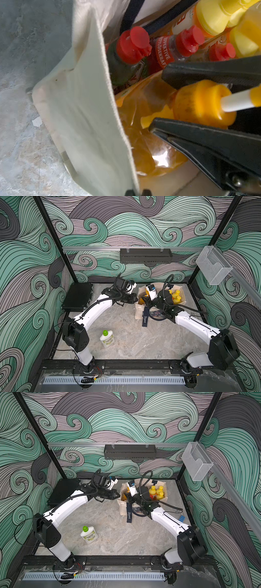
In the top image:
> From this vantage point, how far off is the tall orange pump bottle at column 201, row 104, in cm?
About 10.9cm
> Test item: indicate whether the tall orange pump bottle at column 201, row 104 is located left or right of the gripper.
Right
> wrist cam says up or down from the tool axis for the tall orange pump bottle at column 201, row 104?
Up
